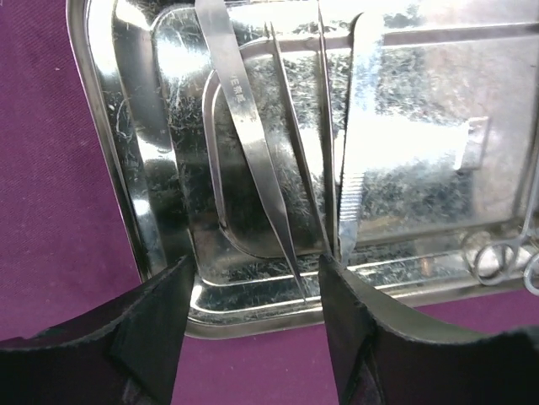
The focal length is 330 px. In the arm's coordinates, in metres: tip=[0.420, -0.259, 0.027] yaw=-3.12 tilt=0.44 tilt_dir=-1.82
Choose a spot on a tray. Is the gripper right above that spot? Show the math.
Tray: pixel (453, 143)
Spot straight below the gripper: (255, 251)
Error right in the image ≈ 0.090 m
Error up in the image ≈ 0.049 m
Image right, in the arm's axes = (cos(yaw), sin(yaw)) = (cos(-3.12), sin(-3.12)) = (-1.000, -0.022)
Image up, in the arm's axes = (-sin(yaw), cos(yaw)) = (0.022, -1.000)
Move = error right × image right + error up × image up = 0.090 × (-1.000, -0.022) + 0.049 × (0.022, -1.000) = (-0.089, -0.051) m
New position = tip + move = (0.420, -0.259) + (-0.089, -0.051) = (0.331, -0.310) m
Length of the move = √((-0.089)² + (-0.051)²) = 0.103 m
Lined up (within 0.02 m)? 0.103 ≥ 0.02, so no
